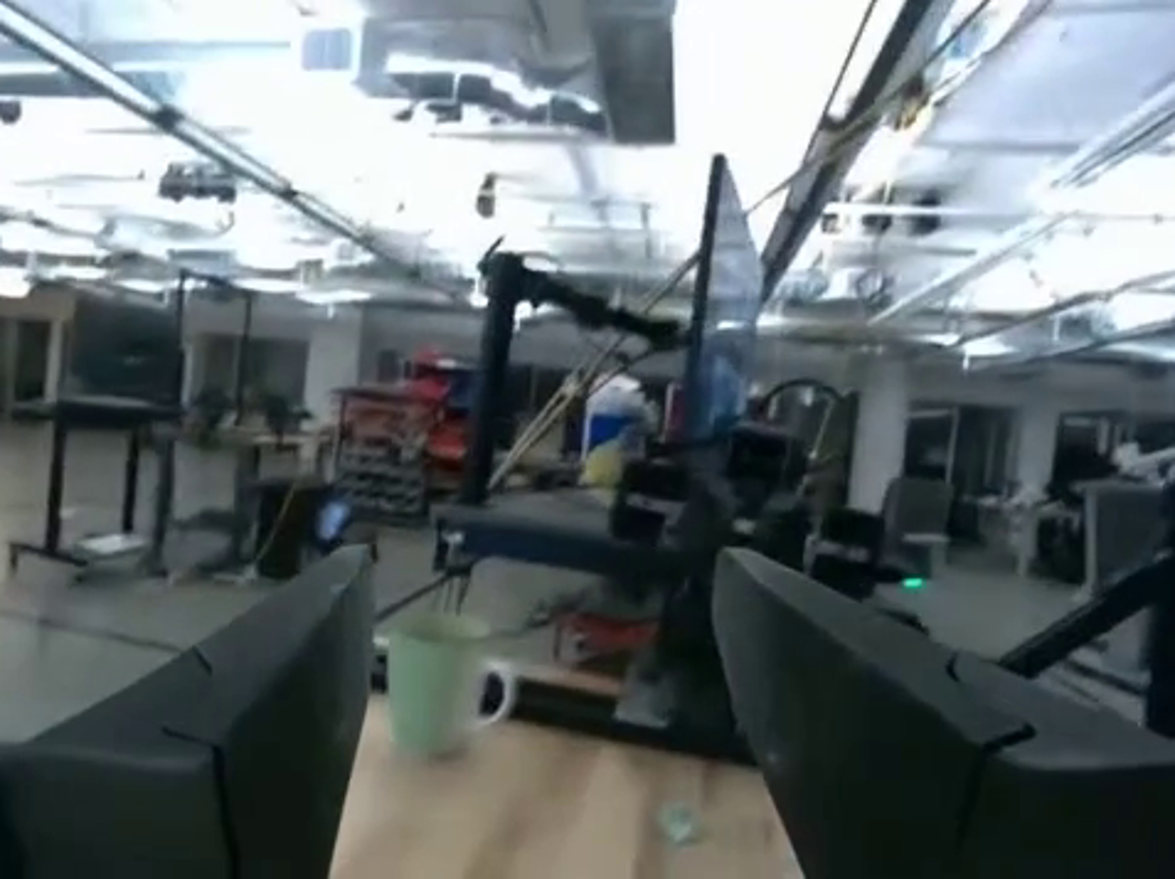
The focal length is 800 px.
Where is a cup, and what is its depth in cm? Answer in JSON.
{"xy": [437, 666], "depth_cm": 65.8}
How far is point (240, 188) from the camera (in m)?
4.608
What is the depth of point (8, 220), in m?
4.618
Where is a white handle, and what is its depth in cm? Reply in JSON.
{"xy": [498, 670], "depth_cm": 70.1}
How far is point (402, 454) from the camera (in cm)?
396.2
